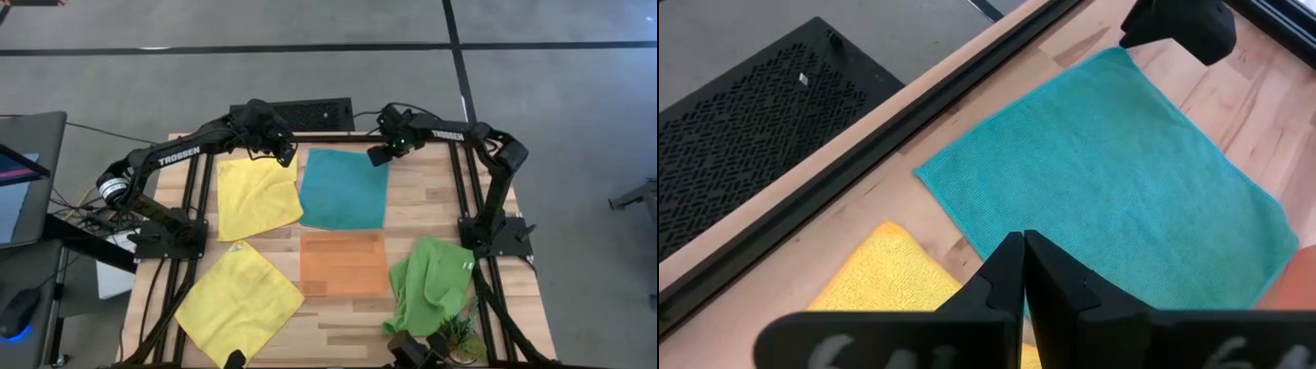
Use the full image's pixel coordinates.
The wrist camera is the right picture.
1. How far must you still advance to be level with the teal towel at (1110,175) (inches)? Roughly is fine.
That'd be 9 in.
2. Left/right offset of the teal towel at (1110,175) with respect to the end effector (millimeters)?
Close to 108 mm right.
